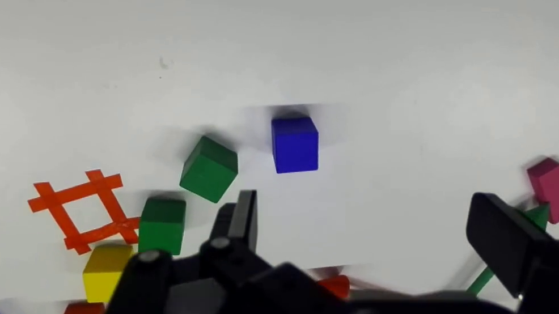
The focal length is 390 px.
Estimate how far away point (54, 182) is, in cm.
47.0
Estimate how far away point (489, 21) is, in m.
0.461
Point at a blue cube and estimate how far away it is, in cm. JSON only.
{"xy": [295, 145], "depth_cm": 43.9}
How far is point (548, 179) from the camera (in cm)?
55.0
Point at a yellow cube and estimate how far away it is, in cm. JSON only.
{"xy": [109, 273], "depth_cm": 47.7}
